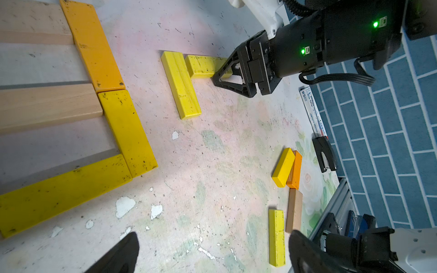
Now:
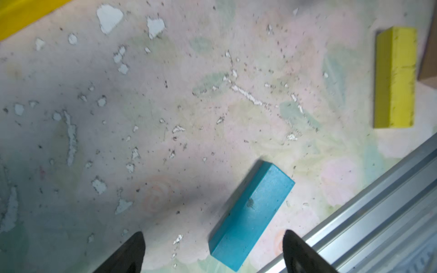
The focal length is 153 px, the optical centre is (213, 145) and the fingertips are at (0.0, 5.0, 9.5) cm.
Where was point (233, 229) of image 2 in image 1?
out of view
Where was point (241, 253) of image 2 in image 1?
out of view
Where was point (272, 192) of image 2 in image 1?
out of view
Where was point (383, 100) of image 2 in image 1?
[273, 250]
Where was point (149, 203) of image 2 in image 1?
out of view
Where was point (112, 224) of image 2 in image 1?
out of view
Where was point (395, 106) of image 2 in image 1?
[277, 254]
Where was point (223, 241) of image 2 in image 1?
out of view
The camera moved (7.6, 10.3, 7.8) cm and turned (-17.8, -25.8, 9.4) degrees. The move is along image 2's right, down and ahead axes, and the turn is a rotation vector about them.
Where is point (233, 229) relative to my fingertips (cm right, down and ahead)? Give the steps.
In image 1: out of view, so can't triangulate
Depth by eye: about 12.9 cm
Right of the camera: about 1.7 cm
Down from the camera: about 6.6 cm
From the fingertips = (right, down, depth) - fingertips = (1.7, 6.6, 12.9) - (0.0, 5.0, 9.5) = (1.7, 1.6, 3.4) cm
Between the fingers? no
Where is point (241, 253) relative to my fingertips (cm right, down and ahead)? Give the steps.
In image 1: out of view, so can't triangulate
Depth by eye: about 13.3 cm
Right of the camera: about 2.5 cm
Down from the camera: about 8.7 cm
From the fingertips = (right, down, depth) - fingertips = (2.5, 8.7, 13.3) - (0.0, 5.0, 9.5) = (2.5, 3.7, 3.8) cm
Between the fingers? no
